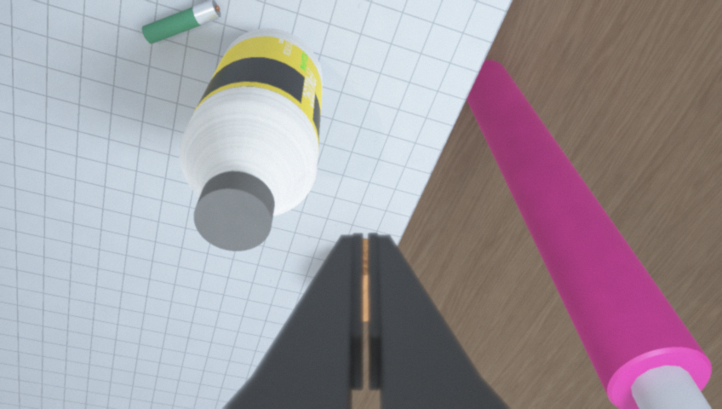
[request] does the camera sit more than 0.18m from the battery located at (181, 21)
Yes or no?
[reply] yes
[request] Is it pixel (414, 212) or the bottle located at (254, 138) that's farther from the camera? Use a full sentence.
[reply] Measured from the camera, the farther of pixel (414, 212) and the bottle located at (254, 138) is pixel (414, 212).
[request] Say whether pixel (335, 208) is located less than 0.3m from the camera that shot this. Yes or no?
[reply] no
